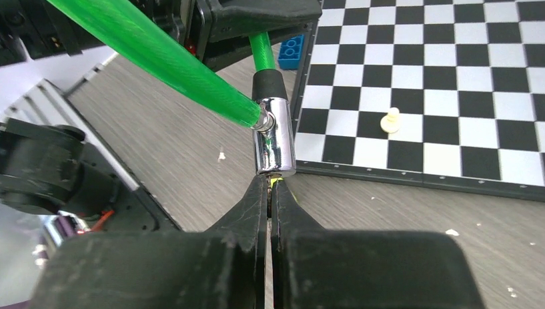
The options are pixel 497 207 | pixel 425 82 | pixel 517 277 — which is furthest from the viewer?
pixel 425 82

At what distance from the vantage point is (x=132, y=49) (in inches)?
3.00

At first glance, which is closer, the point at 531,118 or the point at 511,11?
the point at 531,118

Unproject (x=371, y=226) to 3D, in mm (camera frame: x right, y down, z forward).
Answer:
(106, 77, 307)

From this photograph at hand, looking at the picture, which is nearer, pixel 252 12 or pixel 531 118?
pixel 252 12

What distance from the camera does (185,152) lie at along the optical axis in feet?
1.322

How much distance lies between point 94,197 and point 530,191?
47.0cm

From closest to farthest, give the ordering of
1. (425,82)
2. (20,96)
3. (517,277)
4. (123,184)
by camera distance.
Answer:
1. (517,277)
2. (425,82)
3. (123,184)
4. (20,96)

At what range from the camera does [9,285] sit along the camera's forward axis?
0.376 meters

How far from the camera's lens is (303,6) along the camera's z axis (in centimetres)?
17.3

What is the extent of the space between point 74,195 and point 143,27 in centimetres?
32.5

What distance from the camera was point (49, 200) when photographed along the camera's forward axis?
11.46 inches

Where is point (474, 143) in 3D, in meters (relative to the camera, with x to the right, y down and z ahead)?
(0.213, -0.012, 0.298)

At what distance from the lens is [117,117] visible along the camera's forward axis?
1.515 feet

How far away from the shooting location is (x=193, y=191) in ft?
1.230

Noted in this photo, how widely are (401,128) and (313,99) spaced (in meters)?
0.111

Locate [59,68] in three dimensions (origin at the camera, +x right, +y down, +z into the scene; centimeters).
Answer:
(-40.5, -16.4, 54.7)

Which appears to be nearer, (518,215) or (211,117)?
(518,215)

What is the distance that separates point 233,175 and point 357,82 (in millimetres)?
197

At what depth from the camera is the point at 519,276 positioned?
10.23 inches

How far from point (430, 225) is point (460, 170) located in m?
0.064

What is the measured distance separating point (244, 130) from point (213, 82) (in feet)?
0.981

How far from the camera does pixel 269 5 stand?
0.524ft
